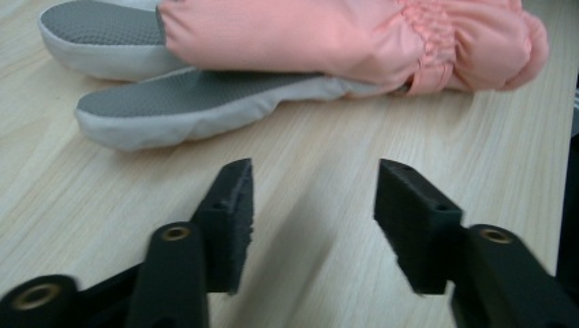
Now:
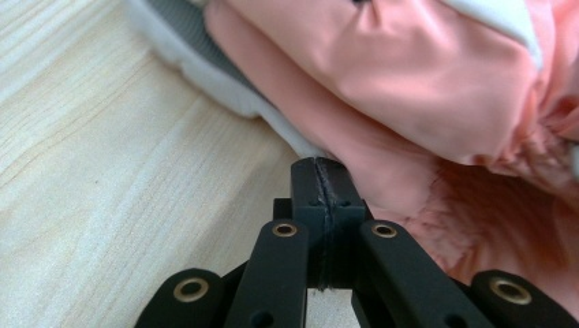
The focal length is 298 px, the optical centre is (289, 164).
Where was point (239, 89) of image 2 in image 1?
hidden
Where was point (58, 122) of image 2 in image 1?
[27, 50]
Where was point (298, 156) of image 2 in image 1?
hidden
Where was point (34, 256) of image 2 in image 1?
out of view
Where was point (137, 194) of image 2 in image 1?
hidden
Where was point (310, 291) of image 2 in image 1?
hidden
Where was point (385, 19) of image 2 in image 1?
out of view
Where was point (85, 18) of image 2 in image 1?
out of view
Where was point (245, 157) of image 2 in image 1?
hidden
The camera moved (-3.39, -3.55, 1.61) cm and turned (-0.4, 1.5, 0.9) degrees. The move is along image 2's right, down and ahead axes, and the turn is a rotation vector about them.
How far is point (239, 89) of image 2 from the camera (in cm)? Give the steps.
Same point in image 1: hidden, so can't triangulate
Depth by eye ≈ 11.2 cm
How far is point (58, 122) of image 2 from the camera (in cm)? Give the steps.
Same point in image 1: (27, 50)
Lens distortion: small
Without the rotation = (27, 50) rotated by (0.4, -1.5, -0.9) degrees = (10, 49)
Disparity in y = 49 - 122 = -73 px
Pixels from centre = 49 - 164 = -115 px
Depth = (focal length * move down - pixels from centre * move ahead) / disparity = (298 * (-3.55) - (-115) * 1.61) / (-73) = (-1057.9 - (-185.15)) / (-73) = -872.75 / (-73) = 12.0 cm
